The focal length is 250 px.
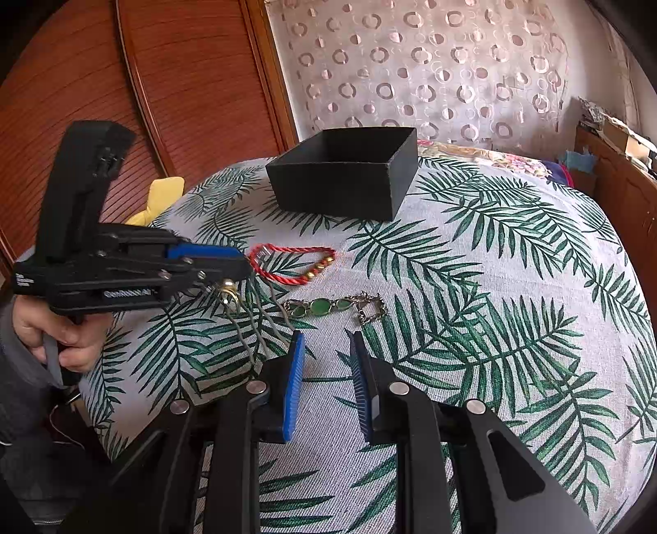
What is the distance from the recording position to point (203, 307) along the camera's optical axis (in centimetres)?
18.8

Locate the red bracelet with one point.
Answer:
(296, 263)

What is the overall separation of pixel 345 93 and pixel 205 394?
2.25 meters

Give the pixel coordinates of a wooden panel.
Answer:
(164,82)

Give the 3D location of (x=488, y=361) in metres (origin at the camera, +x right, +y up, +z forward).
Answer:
(0.088, -0.046, 0.112)

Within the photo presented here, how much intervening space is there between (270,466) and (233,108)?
129.1 cm

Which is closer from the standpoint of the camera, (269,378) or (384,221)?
(269,378)

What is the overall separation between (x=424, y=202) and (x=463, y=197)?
1.82 inches

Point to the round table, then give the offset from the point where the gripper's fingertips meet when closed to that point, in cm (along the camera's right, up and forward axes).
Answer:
(513, 288), offset (12.7, 2.9, 1.0)

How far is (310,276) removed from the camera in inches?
7.33

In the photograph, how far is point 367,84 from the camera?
5.128 ft

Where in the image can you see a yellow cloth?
(158, 197)

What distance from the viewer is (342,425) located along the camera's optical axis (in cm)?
10.9

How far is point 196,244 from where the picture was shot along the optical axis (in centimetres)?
17.7

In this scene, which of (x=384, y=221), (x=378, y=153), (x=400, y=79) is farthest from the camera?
(x=400, y=79)

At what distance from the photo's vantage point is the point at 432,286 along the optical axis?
15.7cm

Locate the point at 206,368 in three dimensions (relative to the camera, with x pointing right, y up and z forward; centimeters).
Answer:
(-8.0, -6.0, 14.6)

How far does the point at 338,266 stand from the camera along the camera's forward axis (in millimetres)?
188

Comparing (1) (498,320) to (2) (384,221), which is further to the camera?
(2) (384,221)

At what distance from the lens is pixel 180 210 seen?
1.202 feet

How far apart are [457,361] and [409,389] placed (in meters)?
0.06
